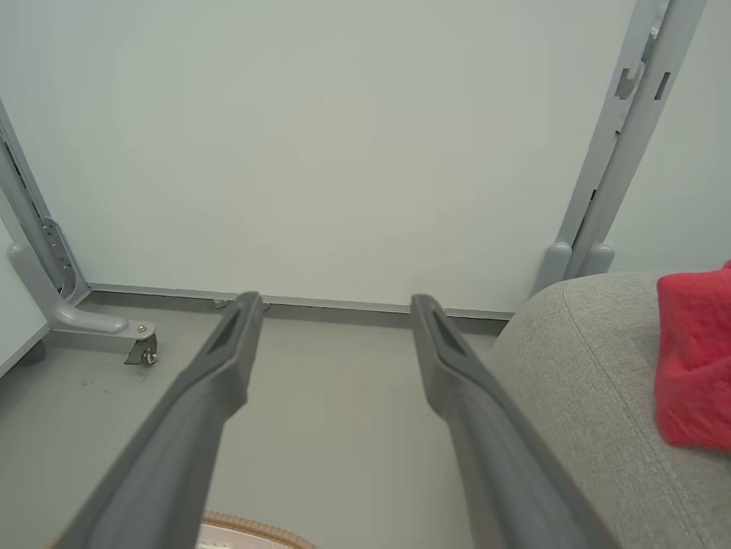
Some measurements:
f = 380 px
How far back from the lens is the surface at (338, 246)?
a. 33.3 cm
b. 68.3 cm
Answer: b
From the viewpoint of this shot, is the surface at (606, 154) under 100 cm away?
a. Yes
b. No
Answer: a
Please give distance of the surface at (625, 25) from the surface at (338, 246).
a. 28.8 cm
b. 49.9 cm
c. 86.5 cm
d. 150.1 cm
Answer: b
